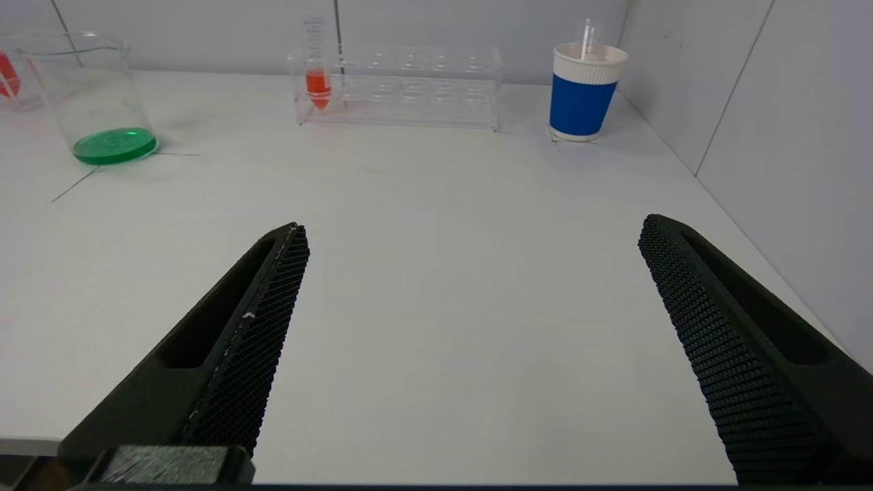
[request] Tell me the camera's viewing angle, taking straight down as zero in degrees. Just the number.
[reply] 52
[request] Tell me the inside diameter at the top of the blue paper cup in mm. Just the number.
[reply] 65
